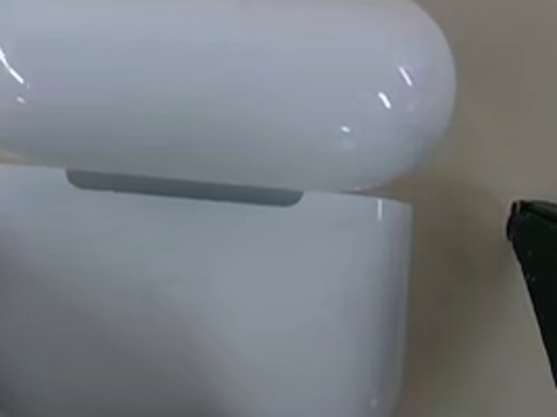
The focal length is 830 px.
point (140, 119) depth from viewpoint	7.4 cm
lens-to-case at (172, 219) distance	7.8 cm
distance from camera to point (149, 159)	7.5 cm
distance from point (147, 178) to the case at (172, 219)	0.5 cm
